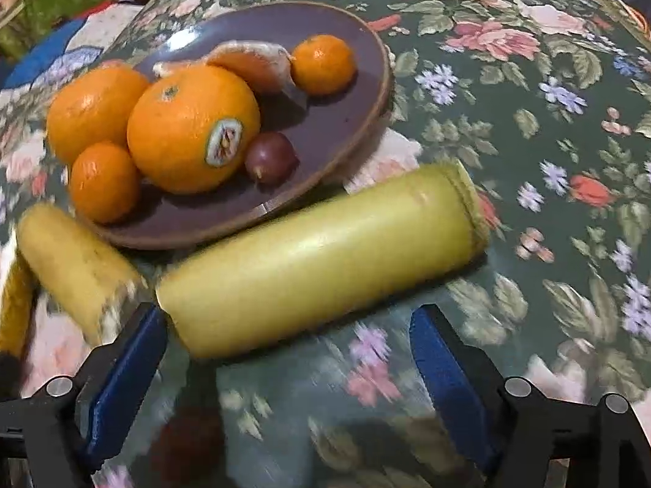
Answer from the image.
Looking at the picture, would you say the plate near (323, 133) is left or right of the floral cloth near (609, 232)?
Left
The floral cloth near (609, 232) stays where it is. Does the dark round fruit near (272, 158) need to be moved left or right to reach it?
Right
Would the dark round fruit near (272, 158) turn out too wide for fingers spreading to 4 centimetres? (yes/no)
No
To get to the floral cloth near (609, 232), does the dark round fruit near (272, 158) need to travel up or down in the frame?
Down
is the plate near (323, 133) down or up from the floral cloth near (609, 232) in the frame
Up
